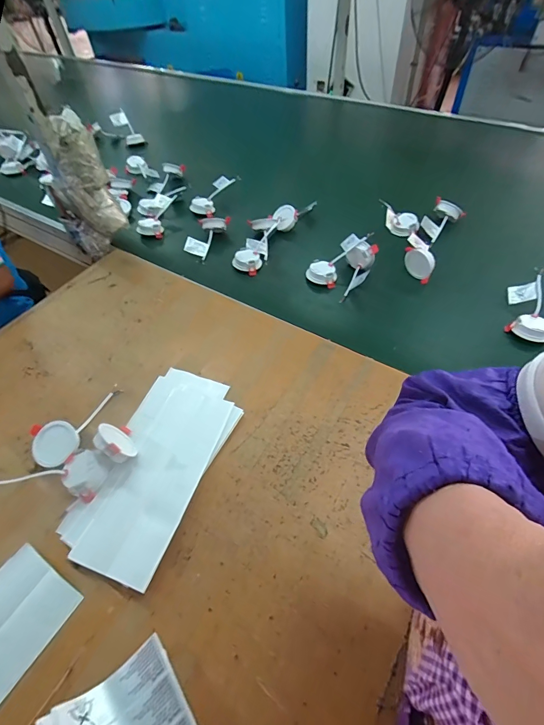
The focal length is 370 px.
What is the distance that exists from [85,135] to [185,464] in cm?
74.4

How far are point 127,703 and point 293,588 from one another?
8.58 inches

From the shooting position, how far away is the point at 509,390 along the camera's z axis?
23.7 cm

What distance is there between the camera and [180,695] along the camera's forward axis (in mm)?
406

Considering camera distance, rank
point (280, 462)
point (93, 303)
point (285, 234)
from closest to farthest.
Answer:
point (280, 462), point (93, 303), point (285, 234)

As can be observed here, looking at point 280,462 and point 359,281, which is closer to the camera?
point 280,462

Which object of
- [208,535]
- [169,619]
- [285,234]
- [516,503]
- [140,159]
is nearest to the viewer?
[516,503]

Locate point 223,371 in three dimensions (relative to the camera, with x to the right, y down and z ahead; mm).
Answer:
(-91, 17, 697)

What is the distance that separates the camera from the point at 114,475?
0.577m

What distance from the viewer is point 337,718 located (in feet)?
1.311

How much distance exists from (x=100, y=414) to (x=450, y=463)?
2.062 ft

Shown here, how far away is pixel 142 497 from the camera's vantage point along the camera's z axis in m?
0.550

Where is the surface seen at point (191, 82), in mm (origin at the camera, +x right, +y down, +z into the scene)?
(-495, -1732, 2271)

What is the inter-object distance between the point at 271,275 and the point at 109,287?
0.387m

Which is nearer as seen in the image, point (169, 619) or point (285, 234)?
point (169, 619)

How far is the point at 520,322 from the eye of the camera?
2.444 feet

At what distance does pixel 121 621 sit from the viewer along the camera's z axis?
467 millimetres

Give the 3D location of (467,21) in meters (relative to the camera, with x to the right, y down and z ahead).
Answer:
(1.046, -1.832, 1.971)

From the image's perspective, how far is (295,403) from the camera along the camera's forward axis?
2.128 feet

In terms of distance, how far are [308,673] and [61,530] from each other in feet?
1.262

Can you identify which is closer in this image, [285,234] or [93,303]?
[93,303]

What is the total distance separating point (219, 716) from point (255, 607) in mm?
108

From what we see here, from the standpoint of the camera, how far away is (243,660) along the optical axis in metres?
0.437
